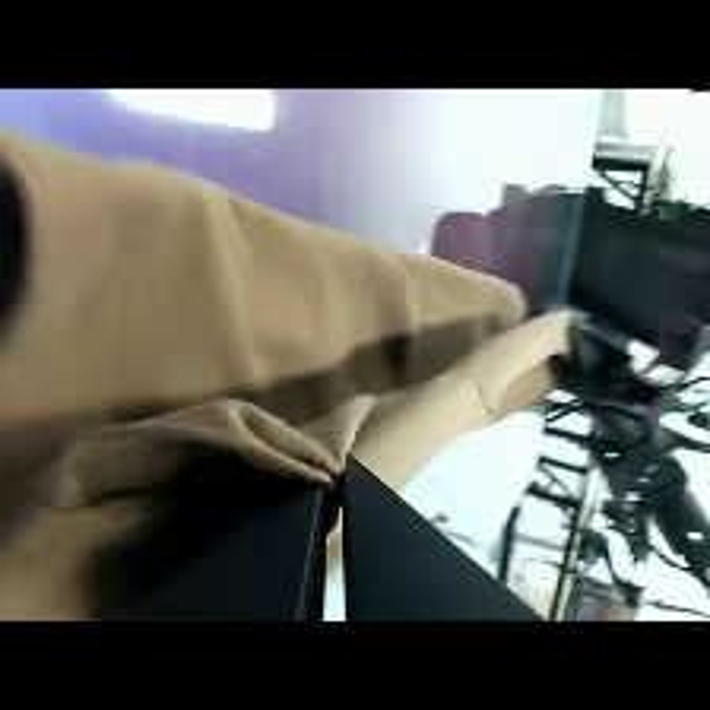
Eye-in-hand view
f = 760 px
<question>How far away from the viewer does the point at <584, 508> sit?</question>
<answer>Approximately 283.9 cm</answer>
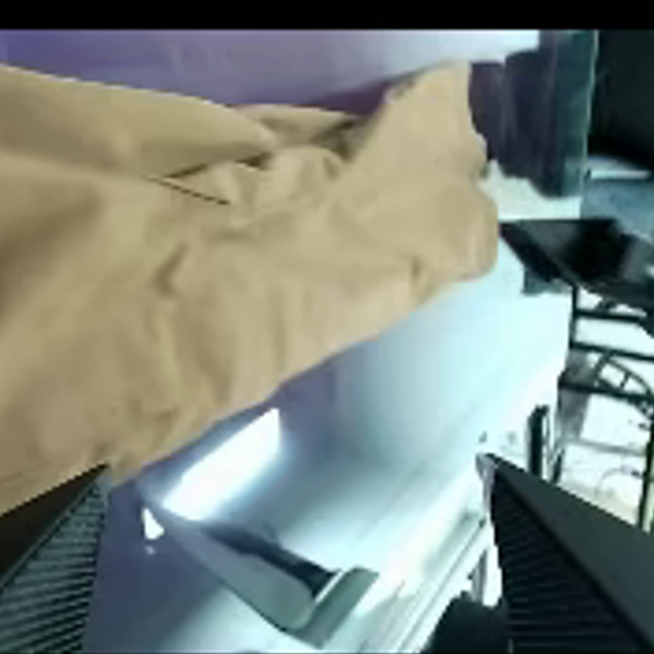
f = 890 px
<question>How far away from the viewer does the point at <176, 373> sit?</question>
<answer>Approximately 39.8 cm</answer>
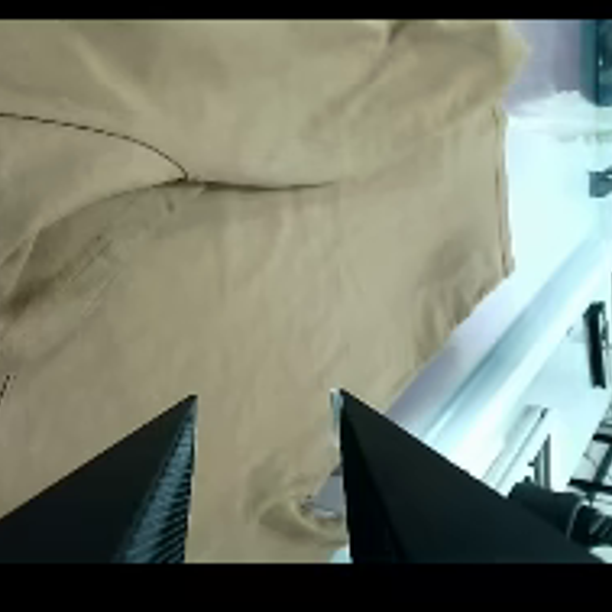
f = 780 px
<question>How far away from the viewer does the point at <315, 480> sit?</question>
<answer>Approximately 54.9 cm</answer>
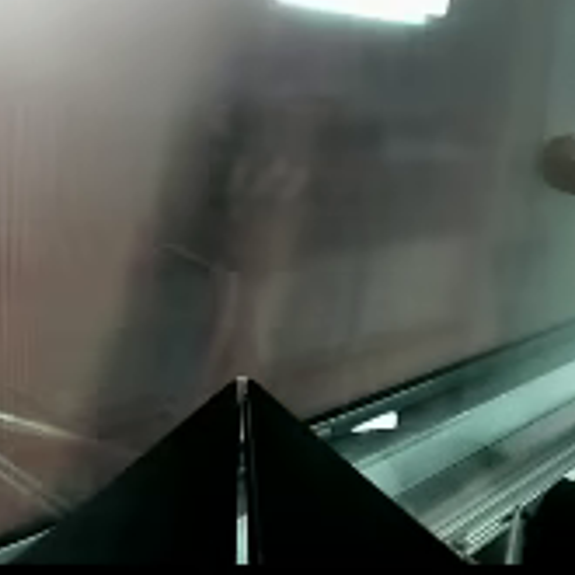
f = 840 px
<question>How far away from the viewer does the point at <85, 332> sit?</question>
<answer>Approximately 33.0 cm</answer>
